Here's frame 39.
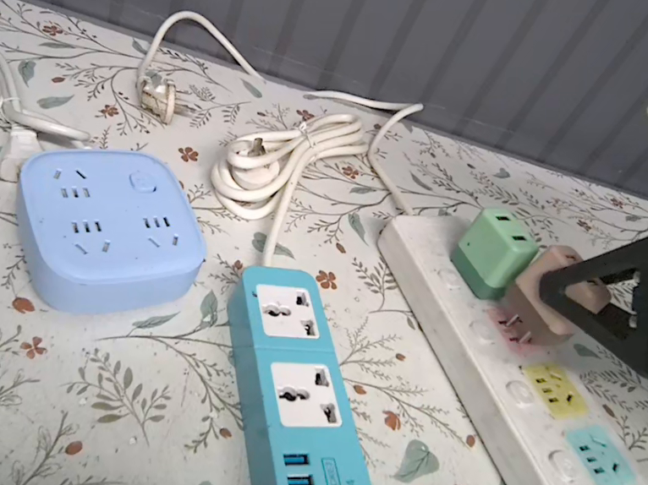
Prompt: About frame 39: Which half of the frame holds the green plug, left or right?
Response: Right.

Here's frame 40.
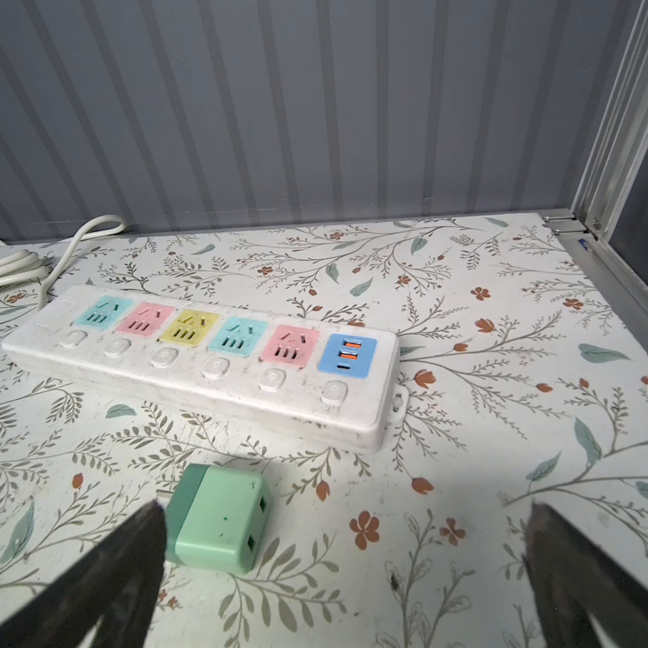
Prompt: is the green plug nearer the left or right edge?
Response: Left.

